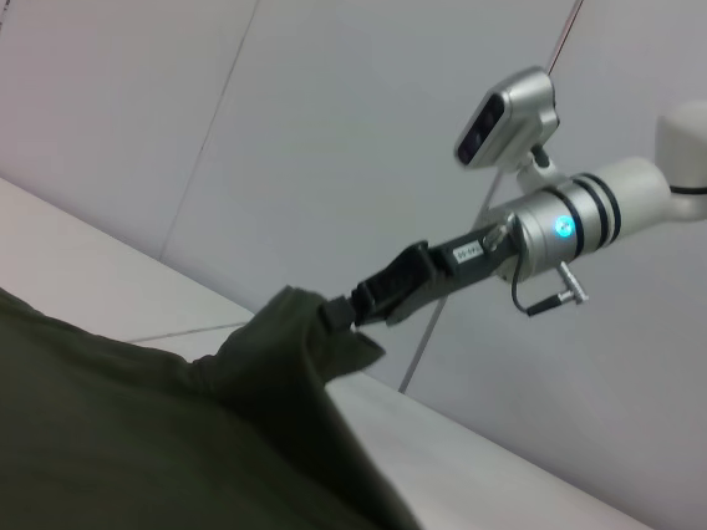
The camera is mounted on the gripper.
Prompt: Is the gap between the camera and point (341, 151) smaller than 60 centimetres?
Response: No

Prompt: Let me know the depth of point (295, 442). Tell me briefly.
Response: In this image, the depth of point (295, 442) is roughly 58.5 centimetres.

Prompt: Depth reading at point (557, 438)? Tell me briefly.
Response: Along the camera's viewing axis, point (557, 438) is 85.5 centimetres out.

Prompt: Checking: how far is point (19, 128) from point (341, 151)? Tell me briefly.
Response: From point (19, 128) to point (341, 151) it is 48.9 centimetres.

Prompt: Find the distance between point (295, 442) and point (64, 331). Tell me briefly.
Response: The distance from point (295, 442) to point (64, 331) is 21.0 centimetres.

